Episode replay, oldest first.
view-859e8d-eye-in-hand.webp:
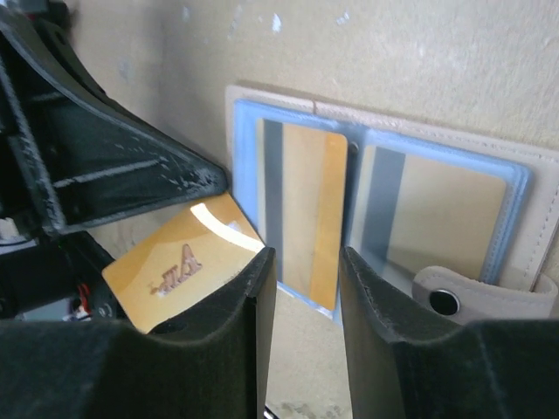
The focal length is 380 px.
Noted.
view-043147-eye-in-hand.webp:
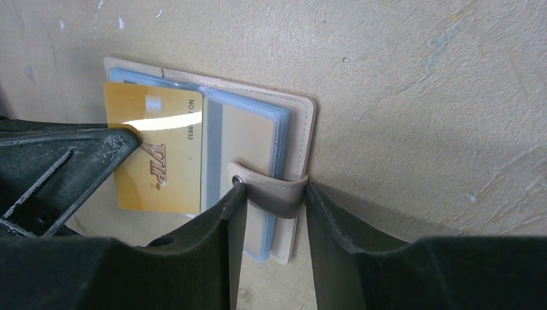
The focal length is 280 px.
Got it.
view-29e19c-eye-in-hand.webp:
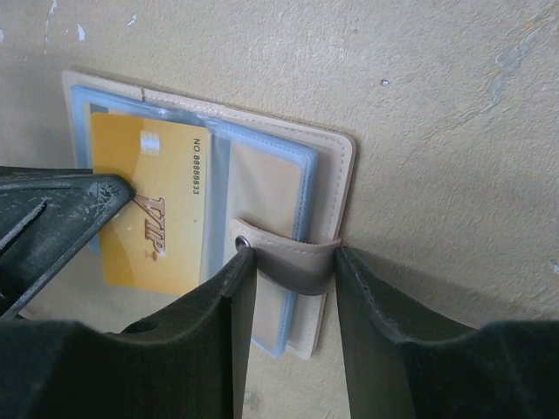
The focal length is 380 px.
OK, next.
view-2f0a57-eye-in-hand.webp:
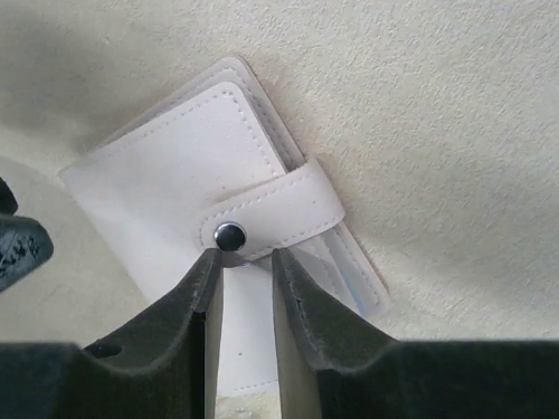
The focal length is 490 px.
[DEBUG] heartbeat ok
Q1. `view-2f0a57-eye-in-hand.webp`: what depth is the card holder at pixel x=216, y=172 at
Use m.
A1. Its depth is about 0.150 m.

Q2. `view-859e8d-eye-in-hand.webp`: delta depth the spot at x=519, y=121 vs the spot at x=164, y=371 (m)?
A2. That's about 0.071 m.

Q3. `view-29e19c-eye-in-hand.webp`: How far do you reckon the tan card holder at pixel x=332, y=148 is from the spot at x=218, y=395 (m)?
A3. Roughly 0.090 m.

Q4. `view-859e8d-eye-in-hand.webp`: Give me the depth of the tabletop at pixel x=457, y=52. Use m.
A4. It's 0.124 m away.

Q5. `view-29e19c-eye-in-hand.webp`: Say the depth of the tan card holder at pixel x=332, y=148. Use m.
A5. 0.137 m or so.

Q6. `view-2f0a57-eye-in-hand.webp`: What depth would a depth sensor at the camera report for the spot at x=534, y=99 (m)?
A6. That's 0.144 m.

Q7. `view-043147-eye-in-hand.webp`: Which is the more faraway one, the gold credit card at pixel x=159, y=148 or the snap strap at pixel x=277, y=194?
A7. The gold credit card, I'd say.

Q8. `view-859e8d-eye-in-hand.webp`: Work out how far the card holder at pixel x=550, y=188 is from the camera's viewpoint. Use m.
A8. Close to 0.112 m.

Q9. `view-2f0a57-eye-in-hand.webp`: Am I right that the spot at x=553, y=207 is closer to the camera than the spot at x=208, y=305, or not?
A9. no

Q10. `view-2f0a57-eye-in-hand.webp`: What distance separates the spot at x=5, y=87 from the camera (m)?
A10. Somewhere near 0.171 m.

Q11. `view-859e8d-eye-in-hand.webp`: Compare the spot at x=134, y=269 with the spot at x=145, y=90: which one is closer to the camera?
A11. Looks like the spot at x=134, y=269.

